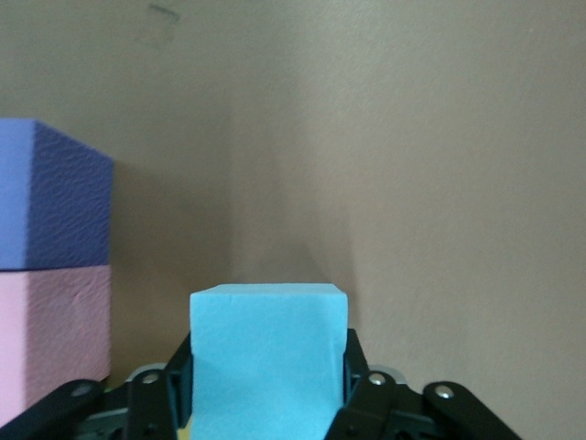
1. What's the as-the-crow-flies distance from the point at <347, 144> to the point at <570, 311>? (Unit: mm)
About 147 millimetres
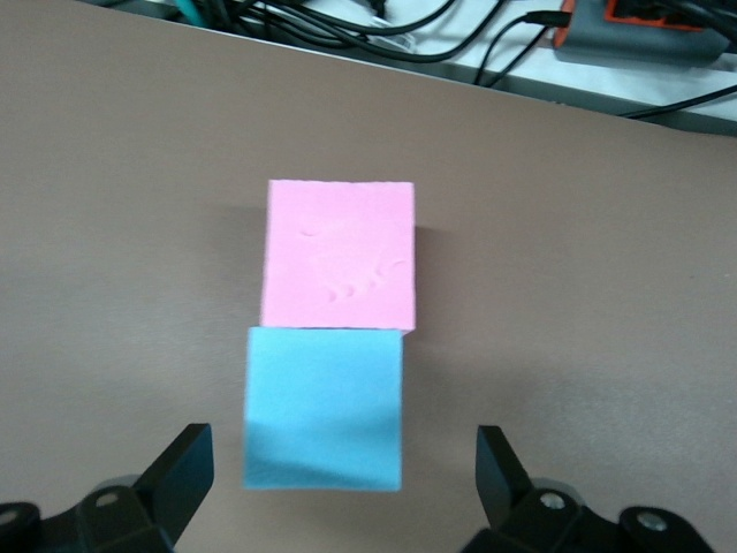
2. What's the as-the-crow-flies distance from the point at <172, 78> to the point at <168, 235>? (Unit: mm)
About 96 millimetres
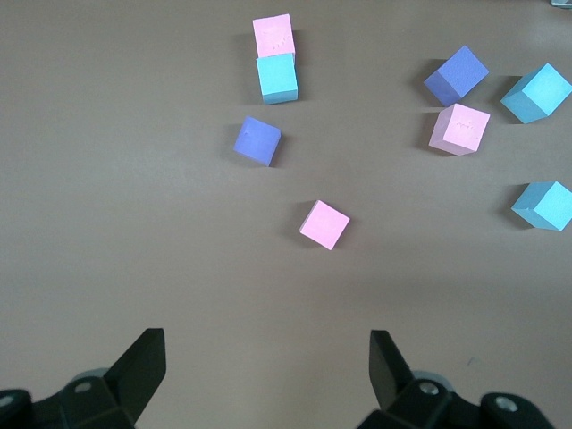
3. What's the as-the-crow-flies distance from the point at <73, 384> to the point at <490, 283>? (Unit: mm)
About 695 millimetres
